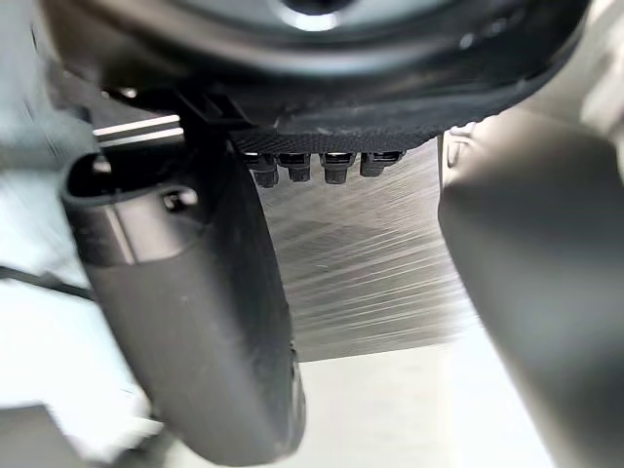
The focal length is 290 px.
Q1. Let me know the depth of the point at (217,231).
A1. ~6.6 cm.

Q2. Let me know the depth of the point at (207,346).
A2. ~6.9 cm.

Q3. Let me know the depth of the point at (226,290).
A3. ~6.9 cm.

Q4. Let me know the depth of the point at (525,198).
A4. ~14.4 cm.

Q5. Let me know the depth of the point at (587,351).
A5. ~8.7 cm.

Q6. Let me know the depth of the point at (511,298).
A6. ~14.5 cm.

